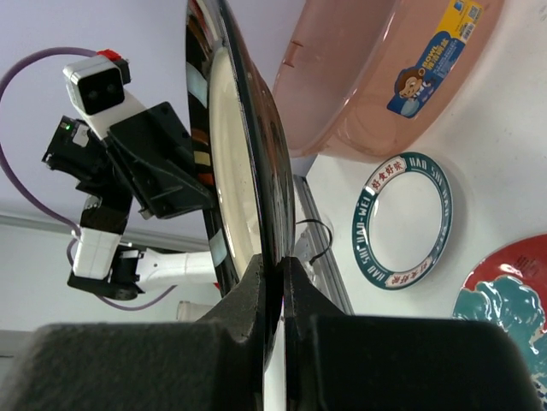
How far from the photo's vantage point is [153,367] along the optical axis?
31 millimetres

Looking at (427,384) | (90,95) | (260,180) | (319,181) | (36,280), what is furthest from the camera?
(36,280)

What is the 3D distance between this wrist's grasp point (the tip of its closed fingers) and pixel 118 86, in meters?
0.262

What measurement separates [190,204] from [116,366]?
29.5 cm

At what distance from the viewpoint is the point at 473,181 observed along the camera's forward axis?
0.399m

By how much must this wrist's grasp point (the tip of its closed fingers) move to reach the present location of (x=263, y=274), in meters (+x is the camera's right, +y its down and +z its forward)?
(-0.003, -0.001, -0.035)

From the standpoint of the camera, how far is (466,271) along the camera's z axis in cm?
38.5

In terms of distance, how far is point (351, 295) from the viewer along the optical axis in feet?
1.887

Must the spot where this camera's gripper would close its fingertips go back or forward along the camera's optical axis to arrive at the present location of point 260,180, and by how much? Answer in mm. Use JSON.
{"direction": "back", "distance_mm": 28}

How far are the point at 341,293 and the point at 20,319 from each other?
77.19 inches

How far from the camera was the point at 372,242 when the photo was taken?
538mm

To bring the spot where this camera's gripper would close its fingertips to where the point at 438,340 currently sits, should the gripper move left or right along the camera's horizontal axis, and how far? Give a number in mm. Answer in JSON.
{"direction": "right", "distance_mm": 18}

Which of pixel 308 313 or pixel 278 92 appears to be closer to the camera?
pixel 308 313

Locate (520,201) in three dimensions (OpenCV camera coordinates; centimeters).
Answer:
(25.1, -0.7, 34.5)

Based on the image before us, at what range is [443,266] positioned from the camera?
41.4 centimetres

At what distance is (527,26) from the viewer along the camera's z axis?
0.376m

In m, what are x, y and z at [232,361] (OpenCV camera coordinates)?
(-0.006, 0.019, 0.042)

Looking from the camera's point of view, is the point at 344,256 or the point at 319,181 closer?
the point at 344,256

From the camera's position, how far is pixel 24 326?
1.776 m

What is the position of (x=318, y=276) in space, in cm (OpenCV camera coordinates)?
(8.0, 13.6, 66.6)

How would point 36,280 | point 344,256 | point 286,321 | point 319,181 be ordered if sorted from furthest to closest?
point 36,280
point 319,181
point 344,256
point 286,321

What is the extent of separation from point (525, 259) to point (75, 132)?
46.7 cm

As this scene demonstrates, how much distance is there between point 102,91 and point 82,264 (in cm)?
35.3

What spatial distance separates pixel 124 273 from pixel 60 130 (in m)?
0.337

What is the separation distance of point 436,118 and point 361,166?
17.5cm

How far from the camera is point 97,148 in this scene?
0.372m

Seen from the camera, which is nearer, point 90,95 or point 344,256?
point 90,95
